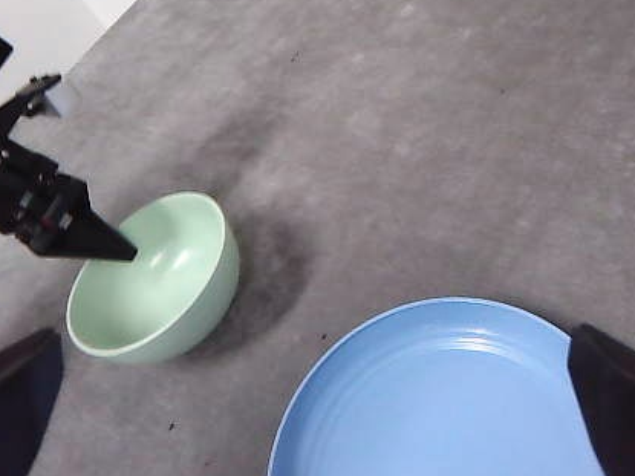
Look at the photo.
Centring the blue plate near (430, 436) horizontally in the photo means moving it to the left.
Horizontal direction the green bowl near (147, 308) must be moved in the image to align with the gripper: right.
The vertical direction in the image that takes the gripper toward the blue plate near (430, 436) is down.
